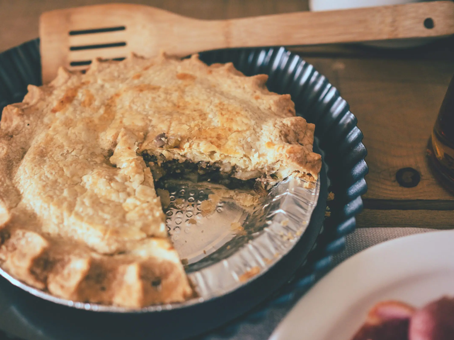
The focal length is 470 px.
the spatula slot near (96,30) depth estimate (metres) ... 0.404
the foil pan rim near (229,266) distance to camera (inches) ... 10.3
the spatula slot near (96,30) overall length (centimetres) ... 4.9
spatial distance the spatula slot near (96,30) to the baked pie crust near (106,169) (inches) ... 6.2
